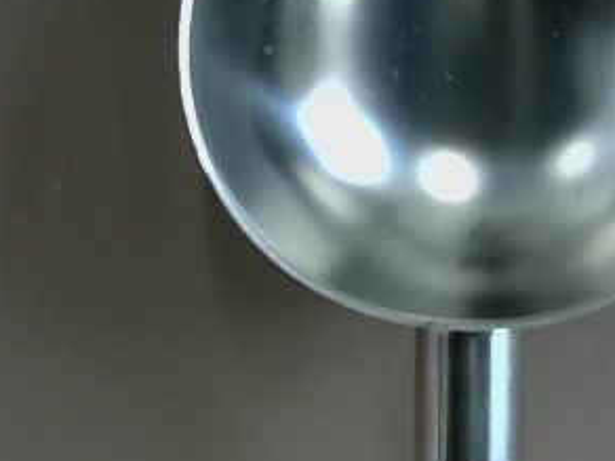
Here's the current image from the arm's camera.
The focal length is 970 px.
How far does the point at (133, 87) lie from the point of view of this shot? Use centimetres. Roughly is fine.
Approx. 21 cm.
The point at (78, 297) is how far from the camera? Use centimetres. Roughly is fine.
Approx. 22 cm.
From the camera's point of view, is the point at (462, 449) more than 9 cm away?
Yes.
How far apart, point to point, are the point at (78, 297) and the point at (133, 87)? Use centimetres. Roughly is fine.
Approx. 5 cm.
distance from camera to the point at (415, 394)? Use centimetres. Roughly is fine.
Approx. 21 cm.
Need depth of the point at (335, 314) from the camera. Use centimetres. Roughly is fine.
Approx. 21 cm.
